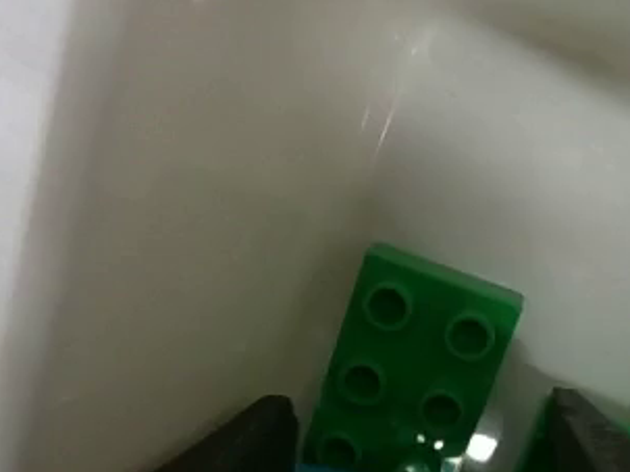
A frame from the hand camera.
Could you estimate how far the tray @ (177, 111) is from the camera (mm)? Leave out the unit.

169

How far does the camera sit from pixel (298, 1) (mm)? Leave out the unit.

158

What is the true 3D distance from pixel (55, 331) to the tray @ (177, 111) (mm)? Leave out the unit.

56

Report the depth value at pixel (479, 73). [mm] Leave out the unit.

152

